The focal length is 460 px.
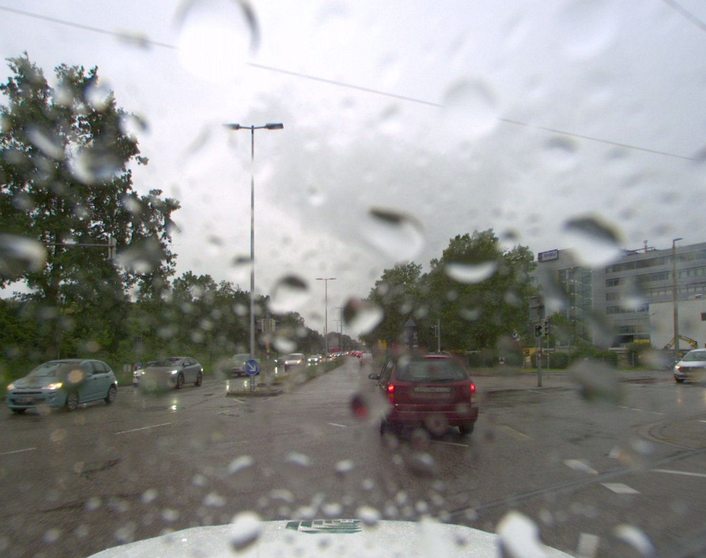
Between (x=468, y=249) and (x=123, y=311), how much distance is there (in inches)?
1537

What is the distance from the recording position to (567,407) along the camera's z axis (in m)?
12.3

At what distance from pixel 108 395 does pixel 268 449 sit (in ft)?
19.4

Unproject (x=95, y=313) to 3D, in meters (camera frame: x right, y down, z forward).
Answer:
(-15.13, 1.98, 25.72)

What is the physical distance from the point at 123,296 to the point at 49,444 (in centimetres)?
2333

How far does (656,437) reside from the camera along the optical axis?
779 cm

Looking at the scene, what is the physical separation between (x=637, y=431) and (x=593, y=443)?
1870 millimetres

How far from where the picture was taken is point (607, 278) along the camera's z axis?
1272cm

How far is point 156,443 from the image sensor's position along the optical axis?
7.32 m

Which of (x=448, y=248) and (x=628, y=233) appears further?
(x=448, y=248)

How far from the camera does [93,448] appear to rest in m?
6.87

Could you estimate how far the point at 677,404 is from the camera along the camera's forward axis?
12.8 meters

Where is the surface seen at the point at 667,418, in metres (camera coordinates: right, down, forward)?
(6.68, 2.99, 10.11)

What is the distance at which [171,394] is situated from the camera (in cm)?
1727

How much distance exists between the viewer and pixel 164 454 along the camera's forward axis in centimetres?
643

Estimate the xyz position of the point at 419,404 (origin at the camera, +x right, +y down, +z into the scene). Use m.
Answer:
(1.03, 1.98, 7.23)

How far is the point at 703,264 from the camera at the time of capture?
1188 cm

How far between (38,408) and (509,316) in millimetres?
48017

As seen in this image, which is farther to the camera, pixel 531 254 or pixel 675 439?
pixel 531 254

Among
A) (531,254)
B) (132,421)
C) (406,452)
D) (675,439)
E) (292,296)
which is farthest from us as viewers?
(531,254)

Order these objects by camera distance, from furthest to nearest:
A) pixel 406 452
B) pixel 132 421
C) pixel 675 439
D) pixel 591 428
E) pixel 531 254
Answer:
pixel 531 254 > pixel 132 421 > pixel 591 428 > pixel 675 439 > pixel 406 452

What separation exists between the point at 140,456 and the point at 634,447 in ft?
24.1

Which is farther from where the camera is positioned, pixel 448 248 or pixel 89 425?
pixel 448 248
